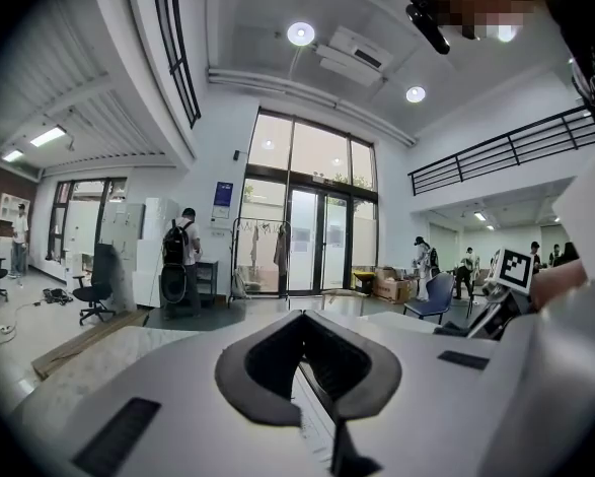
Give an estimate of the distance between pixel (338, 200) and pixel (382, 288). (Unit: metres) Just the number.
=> 2.27
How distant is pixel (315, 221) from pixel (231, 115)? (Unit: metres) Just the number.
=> 2.99
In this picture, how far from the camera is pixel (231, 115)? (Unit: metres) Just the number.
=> 2.60
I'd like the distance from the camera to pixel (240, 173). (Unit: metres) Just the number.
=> 2.63
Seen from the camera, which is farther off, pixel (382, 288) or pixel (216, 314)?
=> pixel (382, 288)
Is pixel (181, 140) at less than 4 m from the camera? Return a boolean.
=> True
